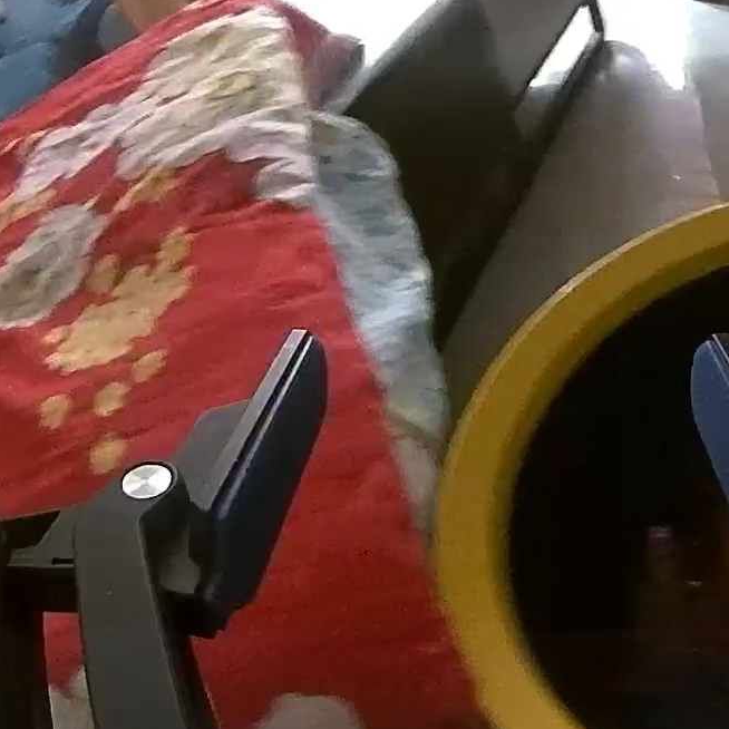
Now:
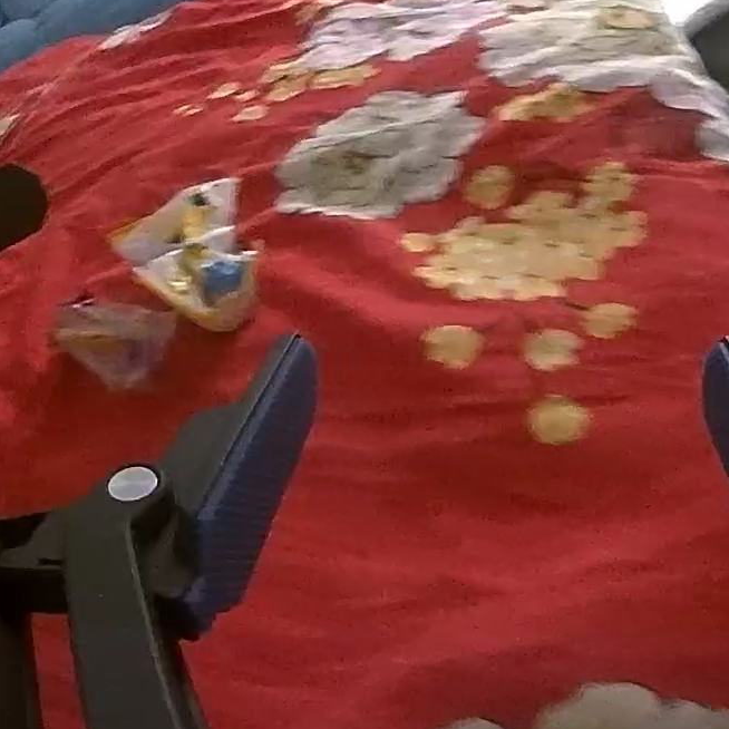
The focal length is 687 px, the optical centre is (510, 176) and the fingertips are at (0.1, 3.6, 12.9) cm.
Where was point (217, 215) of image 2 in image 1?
out of view
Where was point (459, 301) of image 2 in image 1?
[65, 375]
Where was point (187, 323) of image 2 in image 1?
out of view
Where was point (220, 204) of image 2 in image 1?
out of view
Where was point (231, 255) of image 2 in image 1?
out of view
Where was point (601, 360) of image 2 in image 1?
[139, 400]
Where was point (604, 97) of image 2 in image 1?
[187, 169]
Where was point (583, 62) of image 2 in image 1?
[183, 141]
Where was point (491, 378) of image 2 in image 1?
[73, 431]
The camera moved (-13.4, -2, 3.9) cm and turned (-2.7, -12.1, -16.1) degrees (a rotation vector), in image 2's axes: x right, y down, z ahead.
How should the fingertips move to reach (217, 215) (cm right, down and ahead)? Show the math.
Match in image 1: out of view, so can't triangulate
Depth ≈ 29.1 cm
Right of the camera ≈ -13.3 cm
Down from the camera ≈ 1.8 cm
From the fingertips = (right, down, depth) - fingertips = (-13.3, 1.8, 29.1) - (0.1, 3.6, 12.9) = (-13.4, -1.8, 16.2) cm
Between the fingers? no
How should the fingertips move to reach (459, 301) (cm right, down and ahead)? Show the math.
Match in image 1: (65, 375)
Lens distortion: too large to triangulate
Depth ≈ 24.2 cm
Right of the camera = (x - centre x) · depth / focal length = (459 - 510) · 24.2 / 687 = -1.8 cm
Down from the camera = (y - centre y) · depth / focal length = (301 - 176) · 24.2 / 687 = 4.4 cm
From the fingertips = (right, down, depth) - fingertips = (-1.8, 4.4, 24.2) - (0.1, 3.6, 12.9) = (-1.9, 0.8, 11.3) cm
Between the fingers? no
